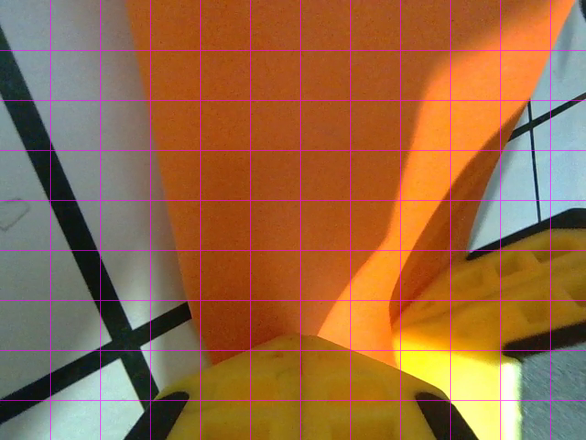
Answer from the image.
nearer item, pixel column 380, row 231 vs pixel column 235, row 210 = Pixel column 235, row 210.
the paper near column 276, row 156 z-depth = 87mm.
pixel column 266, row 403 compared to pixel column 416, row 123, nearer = Pixel column 266, row 403.
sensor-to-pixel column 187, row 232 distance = 77mm.
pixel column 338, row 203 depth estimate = 101mm.
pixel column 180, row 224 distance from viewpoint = 76mm.
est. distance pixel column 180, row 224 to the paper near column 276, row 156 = 28mm.
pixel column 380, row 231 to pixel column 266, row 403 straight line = 65mm.
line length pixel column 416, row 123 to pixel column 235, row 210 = 73mm.
